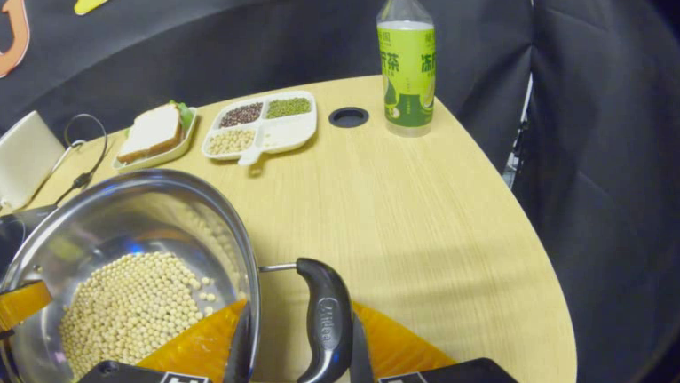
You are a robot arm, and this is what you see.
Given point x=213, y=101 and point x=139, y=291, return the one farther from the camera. Point x=213, y=101
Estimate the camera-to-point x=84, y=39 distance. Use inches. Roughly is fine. About 15 inches
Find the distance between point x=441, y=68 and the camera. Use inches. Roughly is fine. About 24 inches
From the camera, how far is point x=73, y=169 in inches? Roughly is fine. About 16 inches
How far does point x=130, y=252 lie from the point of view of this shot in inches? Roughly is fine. About 8 inches
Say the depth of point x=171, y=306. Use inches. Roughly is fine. About 7 inches
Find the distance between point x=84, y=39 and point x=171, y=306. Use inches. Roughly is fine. About 29 inches
